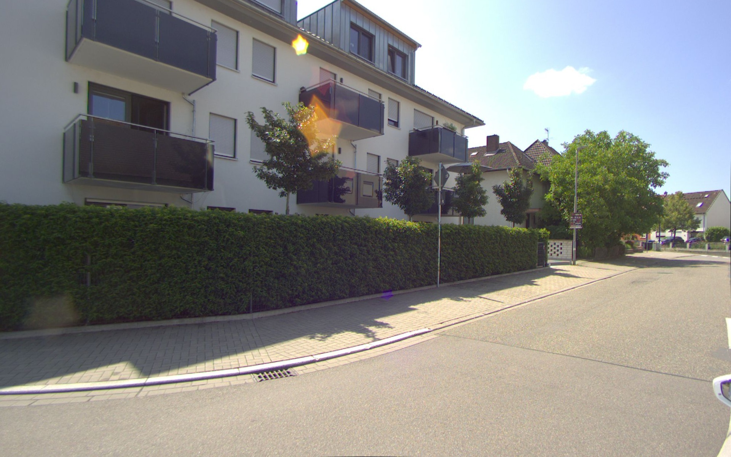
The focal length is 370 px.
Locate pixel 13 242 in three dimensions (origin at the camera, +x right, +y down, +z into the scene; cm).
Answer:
(-539, 17, 570)

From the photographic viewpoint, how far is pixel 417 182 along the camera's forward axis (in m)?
12.0

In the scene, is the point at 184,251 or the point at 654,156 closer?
the point at 184,251

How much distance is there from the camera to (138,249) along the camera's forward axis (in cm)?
633

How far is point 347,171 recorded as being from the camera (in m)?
13.3

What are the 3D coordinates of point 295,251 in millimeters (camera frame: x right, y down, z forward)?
(-1534, 401, 7867)

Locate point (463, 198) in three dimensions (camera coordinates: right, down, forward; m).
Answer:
(3.88, -1.26, 15.20)

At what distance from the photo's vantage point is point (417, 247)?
1100 centimetres

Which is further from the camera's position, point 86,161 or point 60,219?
point 86,161

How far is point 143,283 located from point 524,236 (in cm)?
1520

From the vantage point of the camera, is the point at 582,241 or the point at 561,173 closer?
the point at 582,241

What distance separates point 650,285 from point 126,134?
15168 millimetres

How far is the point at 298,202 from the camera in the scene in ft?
46.0

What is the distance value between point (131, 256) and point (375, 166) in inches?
479

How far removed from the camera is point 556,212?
31.2 m

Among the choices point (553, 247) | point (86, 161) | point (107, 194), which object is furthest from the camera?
point (553, 247)

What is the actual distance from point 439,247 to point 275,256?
601 centimetres

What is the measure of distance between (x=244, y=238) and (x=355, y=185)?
713cm

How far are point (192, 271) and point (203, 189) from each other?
5431mm

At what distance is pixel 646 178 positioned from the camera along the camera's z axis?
1238 inches

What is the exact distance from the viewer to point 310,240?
8158mm

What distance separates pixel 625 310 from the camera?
25.5ft

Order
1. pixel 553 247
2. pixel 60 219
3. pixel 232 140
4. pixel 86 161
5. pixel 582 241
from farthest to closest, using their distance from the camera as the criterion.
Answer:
pixel 582 241
pixel 553 247
pixel 232 140
pixel 86 161
pixel 60 219
